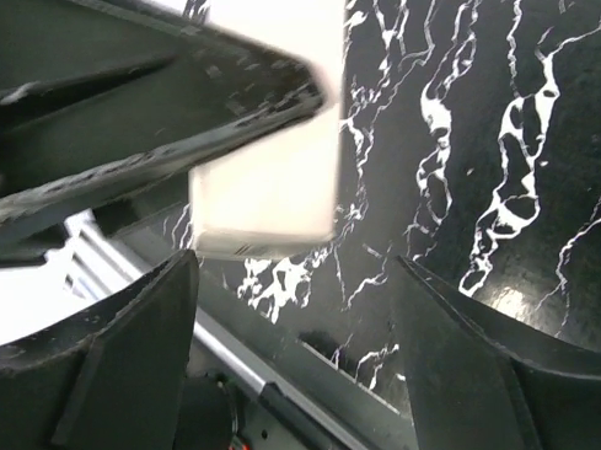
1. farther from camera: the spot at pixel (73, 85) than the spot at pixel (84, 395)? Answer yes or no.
yes
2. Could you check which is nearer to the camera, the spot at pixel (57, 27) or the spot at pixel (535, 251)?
the spot at pixel (57, 27)
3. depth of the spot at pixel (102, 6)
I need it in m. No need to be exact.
0.10 meters
